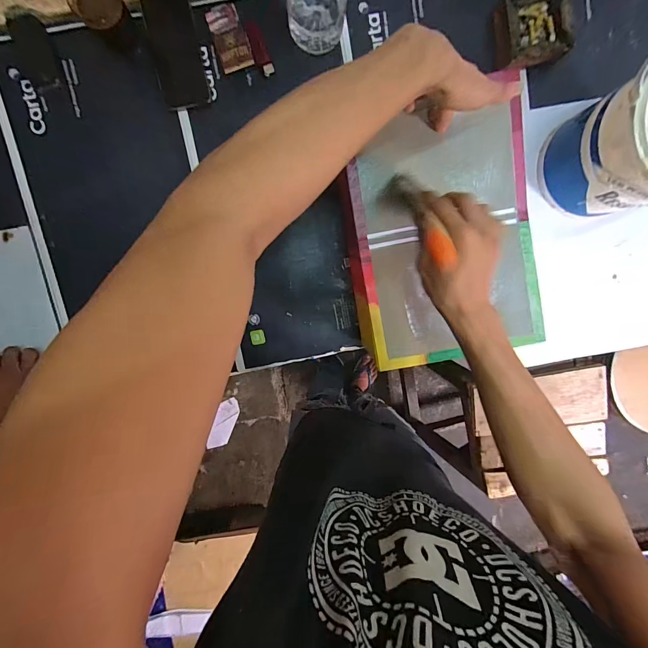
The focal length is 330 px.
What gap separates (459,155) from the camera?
45.7 centimetres

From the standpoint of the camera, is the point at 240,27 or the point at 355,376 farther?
the point at 355,376

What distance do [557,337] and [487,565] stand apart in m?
0.604

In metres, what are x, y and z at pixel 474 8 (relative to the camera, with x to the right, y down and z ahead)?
(0.265, -0.555, 0.587)

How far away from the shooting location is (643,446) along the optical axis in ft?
5.294

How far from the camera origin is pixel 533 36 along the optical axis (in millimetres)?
540

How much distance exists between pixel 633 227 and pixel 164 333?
0.803 m

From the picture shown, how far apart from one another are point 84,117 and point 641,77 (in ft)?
2.689

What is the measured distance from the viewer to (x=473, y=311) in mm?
348

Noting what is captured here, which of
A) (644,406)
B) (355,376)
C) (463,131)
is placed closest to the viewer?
(463,131)

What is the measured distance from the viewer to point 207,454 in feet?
5.030

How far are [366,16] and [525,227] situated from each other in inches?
17.58

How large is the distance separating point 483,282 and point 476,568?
0.848 feet

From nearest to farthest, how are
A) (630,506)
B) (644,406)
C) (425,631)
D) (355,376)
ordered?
(425,631)
(644,406)
(355,376)
(630,506)

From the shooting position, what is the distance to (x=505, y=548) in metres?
0.306

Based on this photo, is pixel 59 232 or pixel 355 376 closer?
pixel 59 232

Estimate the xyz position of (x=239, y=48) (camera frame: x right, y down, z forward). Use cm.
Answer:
(-14.0, -45.3, 54.8)

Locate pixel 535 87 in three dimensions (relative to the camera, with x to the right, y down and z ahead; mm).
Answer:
(371, -414, 585)

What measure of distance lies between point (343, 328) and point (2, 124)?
691mm

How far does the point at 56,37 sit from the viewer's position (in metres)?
0.562

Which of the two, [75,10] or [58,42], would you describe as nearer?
[75,10]

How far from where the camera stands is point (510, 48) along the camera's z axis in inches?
20.80

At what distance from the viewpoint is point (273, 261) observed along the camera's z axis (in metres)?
0.586
